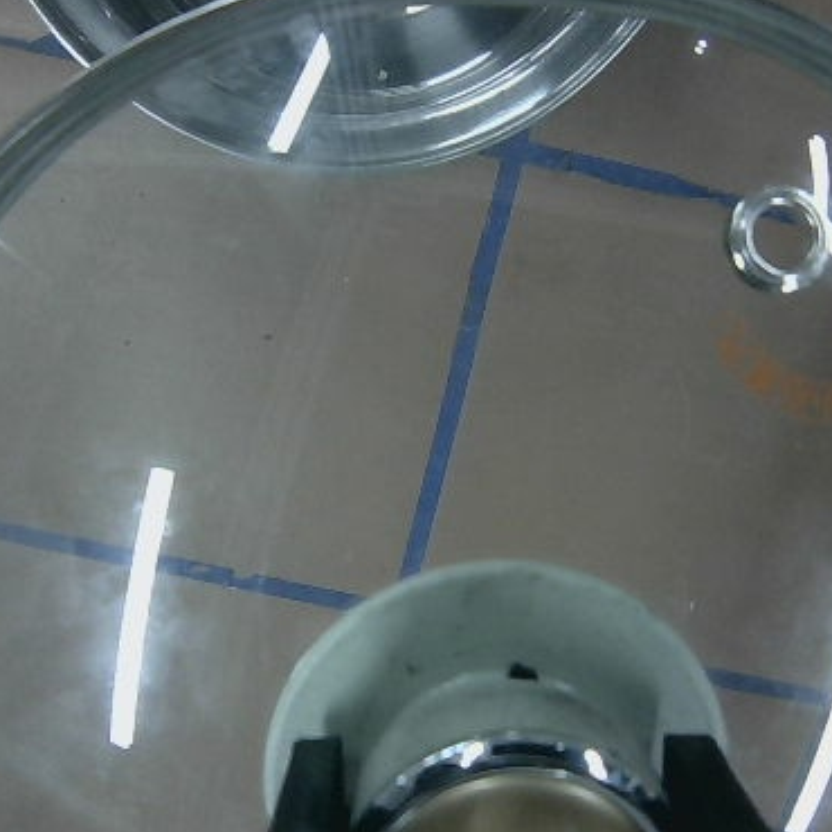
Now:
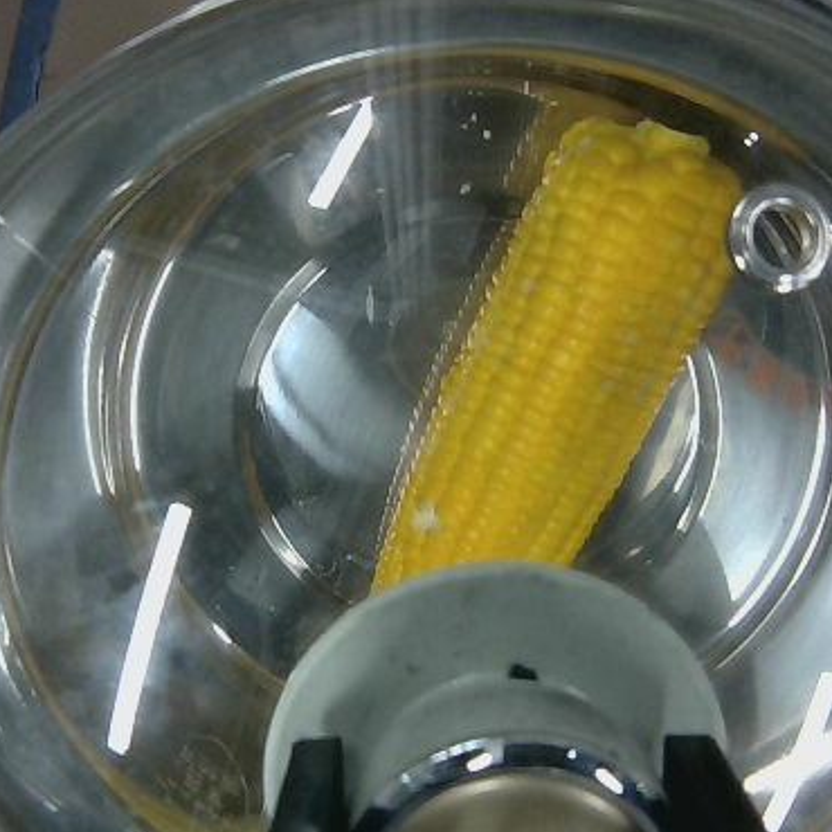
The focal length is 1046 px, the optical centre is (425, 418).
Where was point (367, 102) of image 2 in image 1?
out of view
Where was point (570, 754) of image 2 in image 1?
moved
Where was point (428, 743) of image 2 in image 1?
moved
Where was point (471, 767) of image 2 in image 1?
moved
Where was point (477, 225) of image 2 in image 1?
out of view
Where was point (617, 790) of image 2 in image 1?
moved
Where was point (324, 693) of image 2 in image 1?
moved
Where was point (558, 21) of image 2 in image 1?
out of view
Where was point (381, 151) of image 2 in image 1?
out of view
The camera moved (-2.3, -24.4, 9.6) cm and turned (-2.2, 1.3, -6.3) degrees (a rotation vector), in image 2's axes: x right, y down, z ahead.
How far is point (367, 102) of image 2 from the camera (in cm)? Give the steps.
In image 1: out of view, so can't triangulate
Estimated depth ≈ 22.5 cm
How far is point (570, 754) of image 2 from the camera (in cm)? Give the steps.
In image 1: it moved, so can't triangulate
Estimated depth ≈ 12.7 cm
